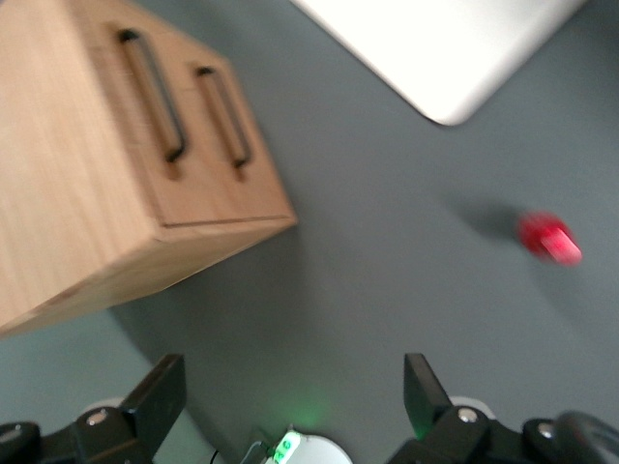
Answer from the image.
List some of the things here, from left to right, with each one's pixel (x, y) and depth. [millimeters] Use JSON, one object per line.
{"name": "wooden cabinet", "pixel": [134, 159], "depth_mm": 381}
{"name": "red cylindrical object", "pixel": [545, 235], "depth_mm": 450}

